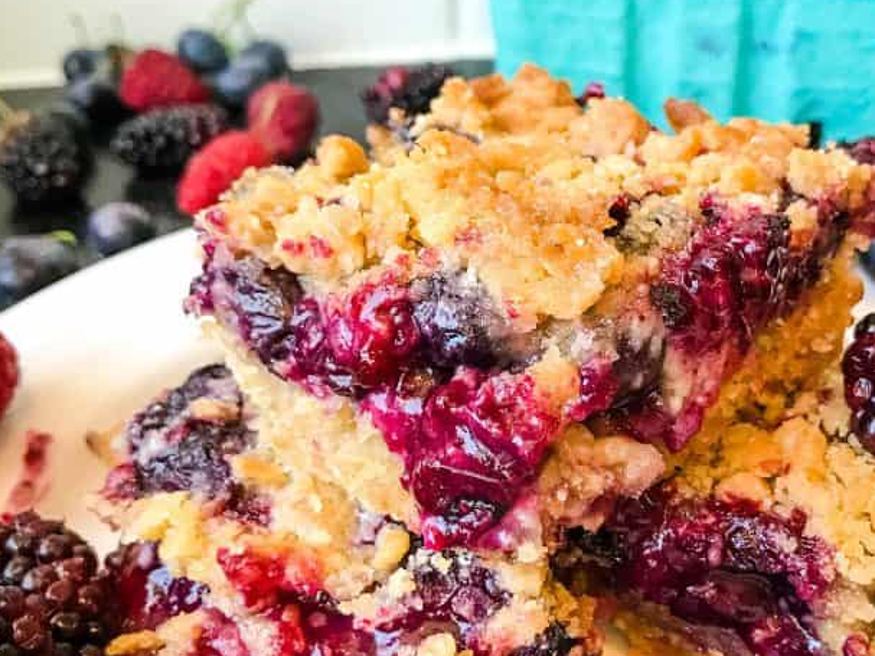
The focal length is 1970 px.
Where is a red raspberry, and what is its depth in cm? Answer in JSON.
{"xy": [218, 169], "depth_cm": 34.4}
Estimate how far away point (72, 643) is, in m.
0.233
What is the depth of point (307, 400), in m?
0.245
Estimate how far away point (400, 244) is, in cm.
23.8
